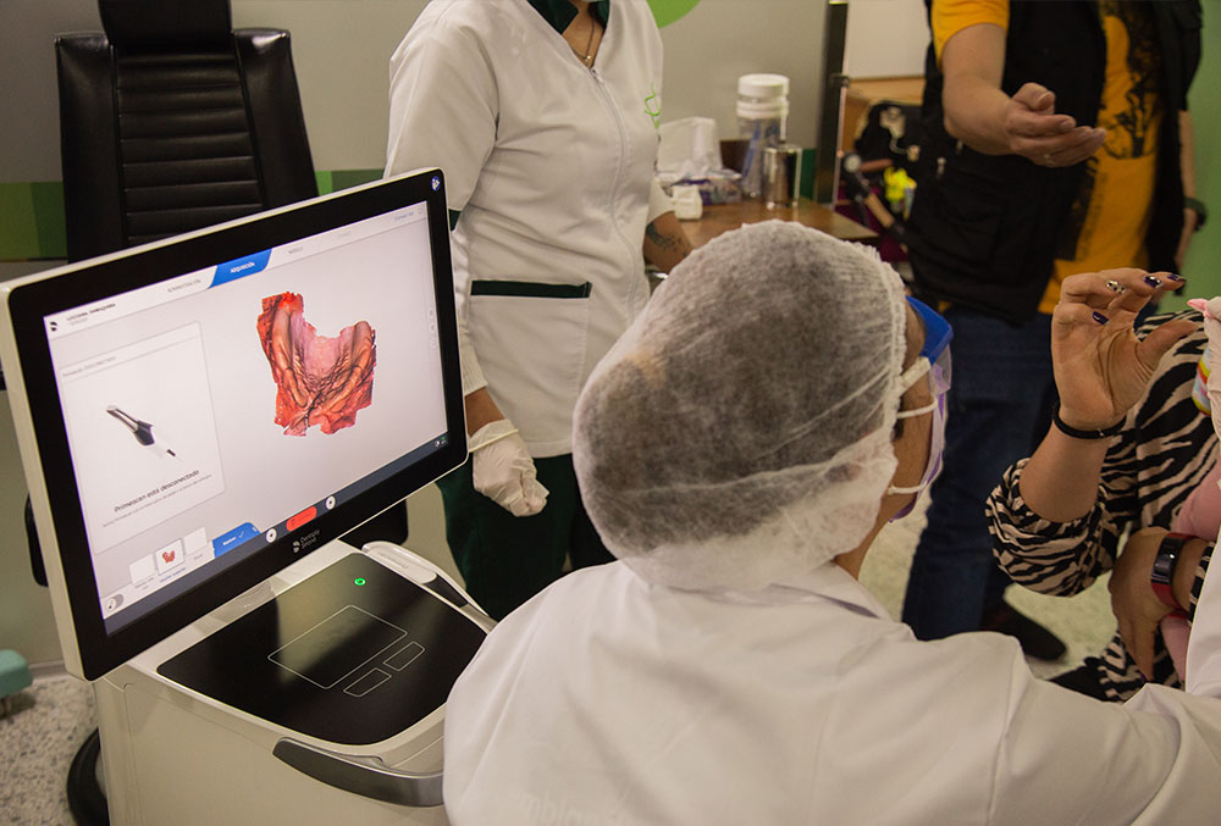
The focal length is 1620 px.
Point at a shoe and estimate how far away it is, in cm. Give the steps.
Location: (1023, 632)
Edges: (985, 609), (1062, 655)
Size in the image = √((1062 - 985)² + (655 - 609)²) = 90 px
Physical size ≈ 12.5 cm
Depth = focal length × physical size / size in the image = 1620 × 12.5 / 90 = 225.0 cm
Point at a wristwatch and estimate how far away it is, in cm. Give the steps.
Location: (1167, 570)
Edges: (1165, 604), (1170, 533)
Size in the image = √((1170 - 1165)² + (604 - 533)²) = 71 px
Physical size ≈ 5.8 cm
Depth = focal length × physical size / size in the image = 1620 × 5.8 / 71 = 132.3 cm
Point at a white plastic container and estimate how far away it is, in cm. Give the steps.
Location: (761, 123)
Edges: (751, 198), (767, 75)
Size in the image = √((767 - 751)² + (198 - 75)²) = 124 px
Physical size ≈ 17.3 cm
Depth = focal length × physical size / size in the image = 1620 × 17.3 / 124 = 226.0 cm
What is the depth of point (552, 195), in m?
1.604
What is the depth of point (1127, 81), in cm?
184.9
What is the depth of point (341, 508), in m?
1.357
